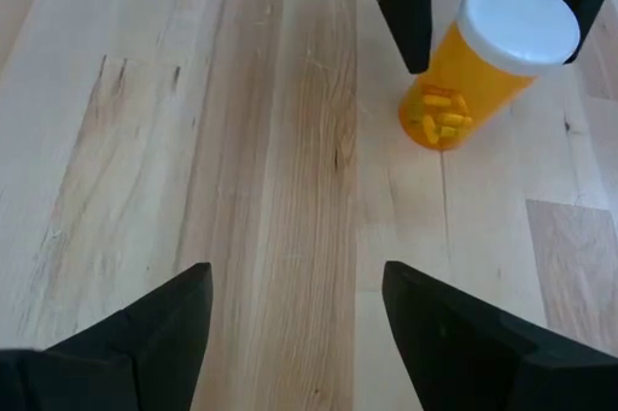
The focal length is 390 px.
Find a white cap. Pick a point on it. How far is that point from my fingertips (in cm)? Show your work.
Where the fingertips would meet: at (302, 280), depth ≈ 11.0 cm
White cap: at (519, 27), depth ≈ 14.0 cm
Ahead = object depth - fingertip depth = 14.0 - 11.0 = 3.0 cm
Right of the fingertips ≈ 8.2 cm
Down from the fingertips ≈ -8.7 cm
Straight-line distance = √(ahead² + right² + down²) = √(3.0² + 8.2² + (-8.7)²) = 12.3 cm
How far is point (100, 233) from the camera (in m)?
0.16
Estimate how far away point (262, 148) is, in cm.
18.5
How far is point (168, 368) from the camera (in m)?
0.07
